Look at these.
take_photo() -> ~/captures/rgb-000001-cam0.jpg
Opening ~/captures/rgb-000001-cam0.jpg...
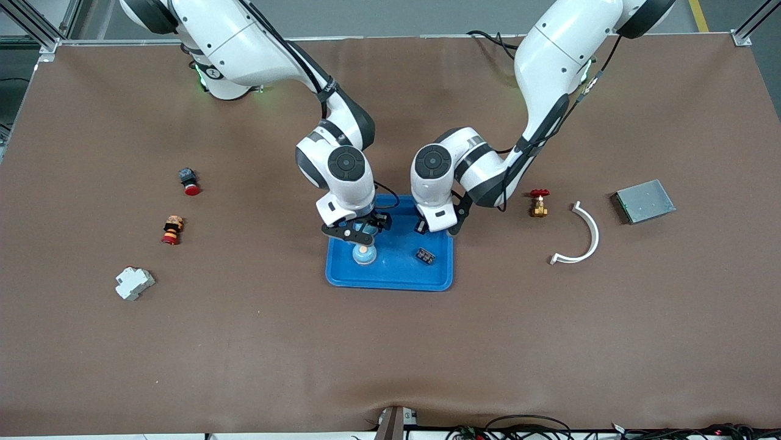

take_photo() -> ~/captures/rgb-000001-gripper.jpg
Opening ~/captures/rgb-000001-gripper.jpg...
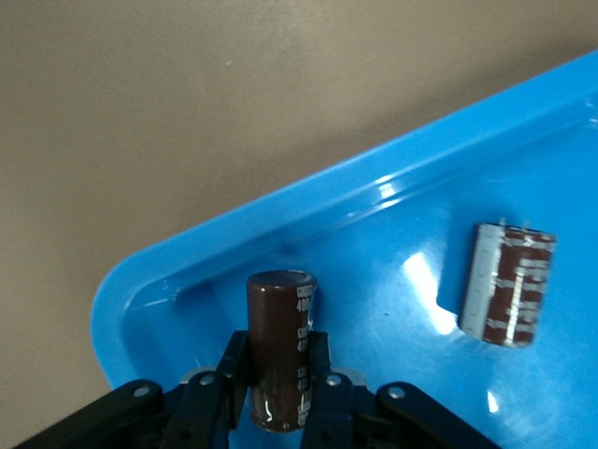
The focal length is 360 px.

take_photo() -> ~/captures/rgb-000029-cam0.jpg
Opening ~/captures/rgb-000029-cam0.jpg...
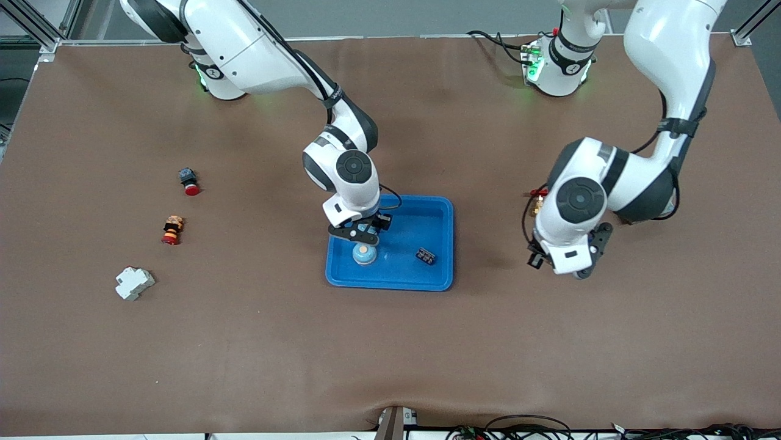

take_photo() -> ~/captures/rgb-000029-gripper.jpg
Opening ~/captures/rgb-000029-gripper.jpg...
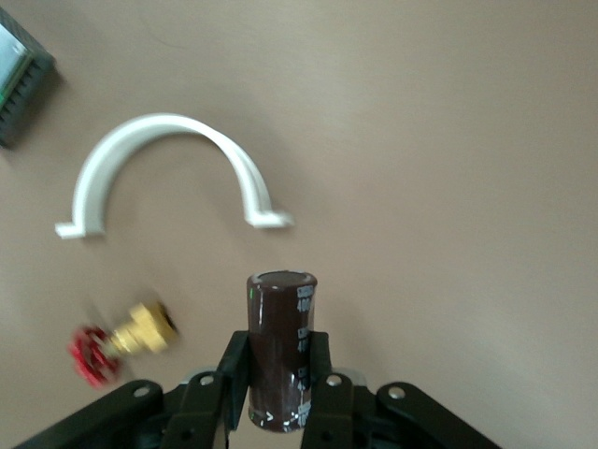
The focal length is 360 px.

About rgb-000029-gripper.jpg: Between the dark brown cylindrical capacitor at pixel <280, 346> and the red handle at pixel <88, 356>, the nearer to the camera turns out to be the dark brown cylindrical capacitor.
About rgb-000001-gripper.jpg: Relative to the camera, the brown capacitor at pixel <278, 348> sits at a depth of 14.2 centimetres.
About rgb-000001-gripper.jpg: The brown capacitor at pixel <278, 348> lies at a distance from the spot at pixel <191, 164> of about 9.2 centimetres.
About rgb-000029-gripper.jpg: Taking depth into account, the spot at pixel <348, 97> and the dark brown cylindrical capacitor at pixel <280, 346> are 20.5 centimetres apart.
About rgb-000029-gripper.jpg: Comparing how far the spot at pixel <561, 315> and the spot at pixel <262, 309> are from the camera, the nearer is the spot at pixel <262, 309>.
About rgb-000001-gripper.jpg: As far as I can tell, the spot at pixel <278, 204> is 13.6 centimetres from the camera.
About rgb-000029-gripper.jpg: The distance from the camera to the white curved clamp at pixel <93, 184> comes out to 30.5 centimetres.
